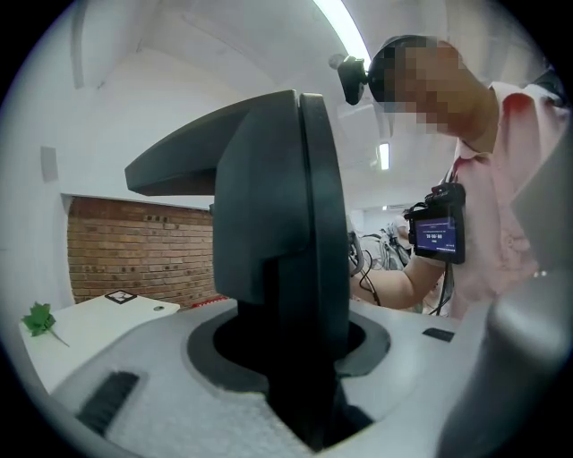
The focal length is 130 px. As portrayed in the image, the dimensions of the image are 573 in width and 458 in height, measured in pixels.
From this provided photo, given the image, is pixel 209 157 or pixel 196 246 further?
pixel 196 246

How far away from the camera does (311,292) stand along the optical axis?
2.26 inches

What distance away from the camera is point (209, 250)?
1.21 metres

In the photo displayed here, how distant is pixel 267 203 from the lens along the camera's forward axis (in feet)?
0.21

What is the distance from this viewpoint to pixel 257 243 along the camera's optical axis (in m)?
0.06

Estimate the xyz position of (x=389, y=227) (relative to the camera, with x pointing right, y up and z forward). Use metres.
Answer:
(2.081, -0.007, 2.320)

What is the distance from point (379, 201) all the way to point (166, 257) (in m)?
4.21

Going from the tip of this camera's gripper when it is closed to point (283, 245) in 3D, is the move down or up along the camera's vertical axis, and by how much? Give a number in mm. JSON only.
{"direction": "up", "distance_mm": 45}

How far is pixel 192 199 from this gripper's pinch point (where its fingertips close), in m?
1.21

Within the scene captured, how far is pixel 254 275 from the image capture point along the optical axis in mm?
63

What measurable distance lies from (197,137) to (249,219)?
8.7cm

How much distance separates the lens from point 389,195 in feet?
9.78

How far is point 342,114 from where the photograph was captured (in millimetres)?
1542

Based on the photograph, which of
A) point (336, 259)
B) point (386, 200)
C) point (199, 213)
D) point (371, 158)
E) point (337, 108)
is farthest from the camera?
point (386, 200)

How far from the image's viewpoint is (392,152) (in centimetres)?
212.1

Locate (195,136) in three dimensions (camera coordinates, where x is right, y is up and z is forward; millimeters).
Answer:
(-72, 73, 83)

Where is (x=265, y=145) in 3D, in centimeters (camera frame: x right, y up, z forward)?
(-1.1, 4.4, 6.6)

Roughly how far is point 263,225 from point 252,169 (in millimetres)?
31

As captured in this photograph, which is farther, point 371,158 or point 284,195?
point 371,158

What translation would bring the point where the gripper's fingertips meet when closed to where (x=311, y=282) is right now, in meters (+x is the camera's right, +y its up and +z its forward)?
(0.003, 0.028, -0.052)

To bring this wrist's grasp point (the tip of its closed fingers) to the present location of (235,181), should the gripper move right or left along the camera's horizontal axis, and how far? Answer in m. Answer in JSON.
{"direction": "left", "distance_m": 0.037}

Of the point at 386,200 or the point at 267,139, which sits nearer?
the point at 267,139

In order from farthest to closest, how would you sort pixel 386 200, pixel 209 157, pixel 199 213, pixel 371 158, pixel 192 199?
pixel 386 200, pixel 371 158, pixel 199 213, pixel 192 199, pixel 209 157

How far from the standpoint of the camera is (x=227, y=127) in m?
0.08

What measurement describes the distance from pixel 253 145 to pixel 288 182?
0.102ft

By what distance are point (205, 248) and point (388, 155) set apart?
3.54 meters

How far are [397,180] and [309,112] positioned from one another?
4.17 m
